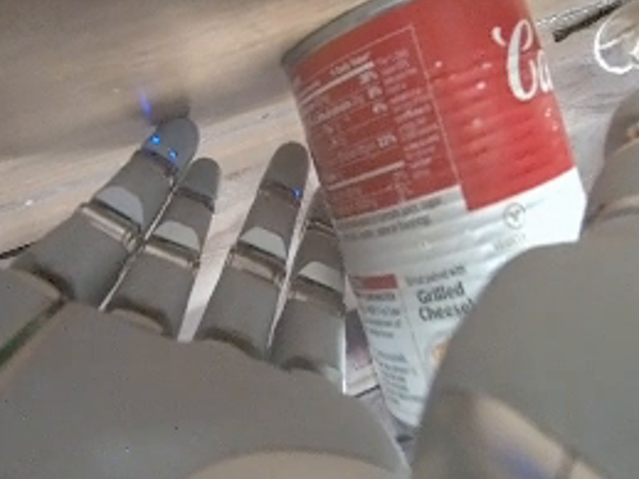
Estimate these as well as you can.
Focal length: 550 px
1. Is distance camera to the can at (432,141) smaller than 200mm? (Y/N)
Y
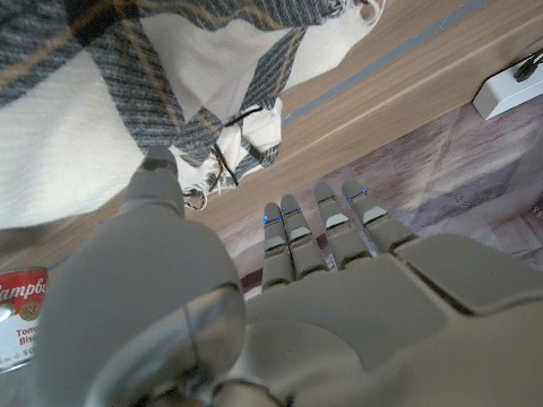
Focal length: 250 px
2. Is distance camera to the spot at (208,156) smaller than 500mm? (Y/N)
Y
